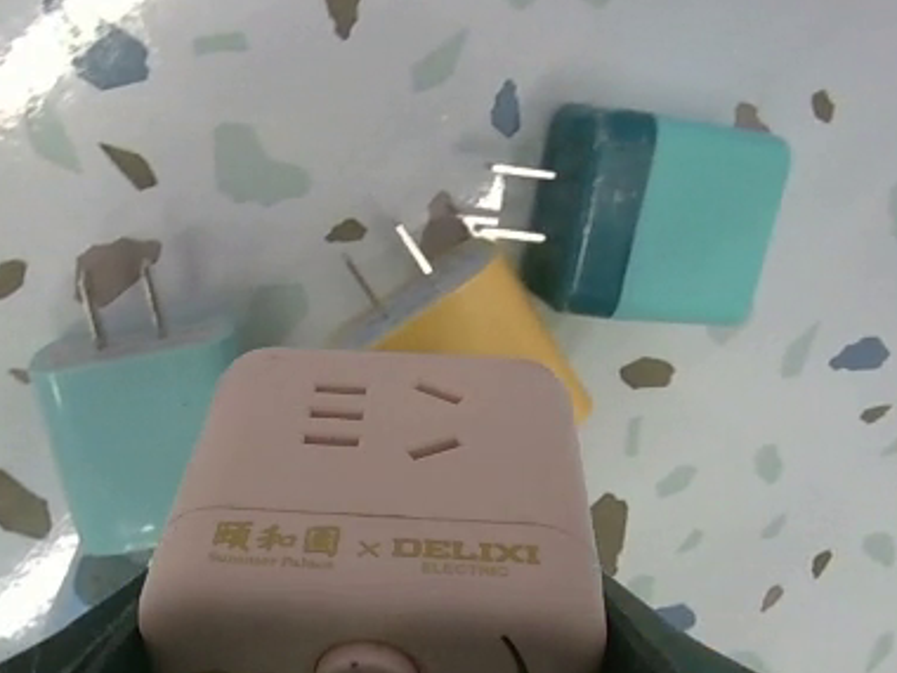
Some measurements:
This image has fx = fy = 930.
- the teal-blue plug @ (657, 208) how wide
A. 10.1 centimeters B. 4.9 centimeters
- B
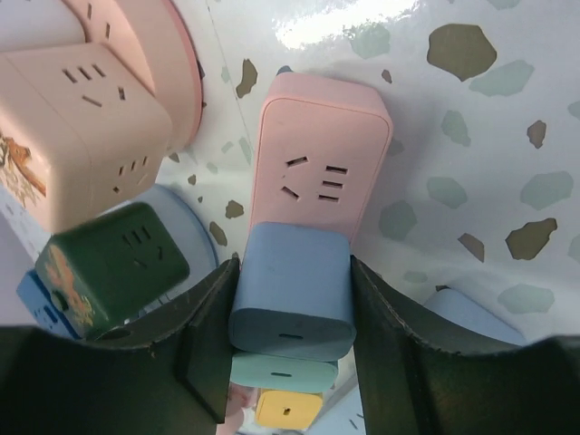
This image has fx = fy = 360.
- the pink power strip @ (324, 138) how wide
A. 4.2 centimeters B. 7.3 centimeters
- A
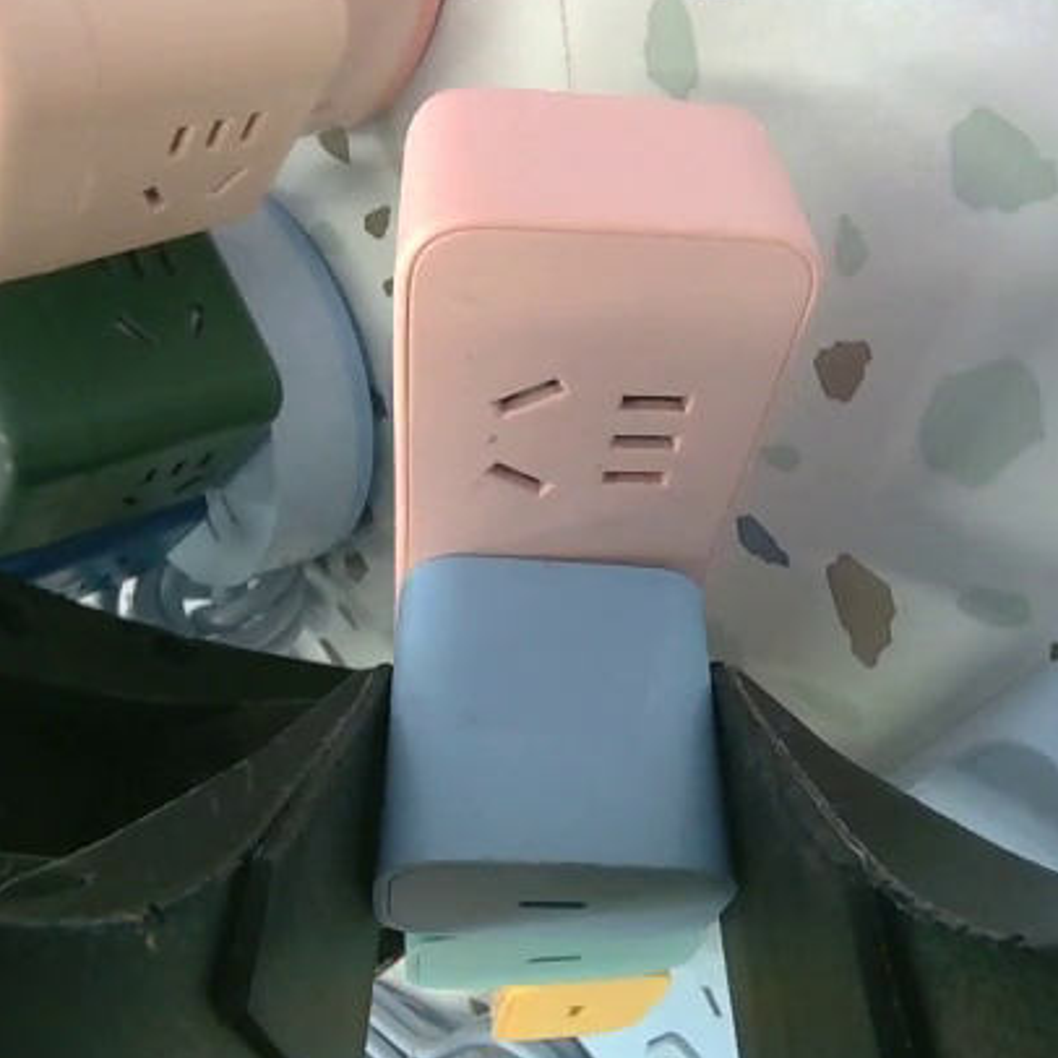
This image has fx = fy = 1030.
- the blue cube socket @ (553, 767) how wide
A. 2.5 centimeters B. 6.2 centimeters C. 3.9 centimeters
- C
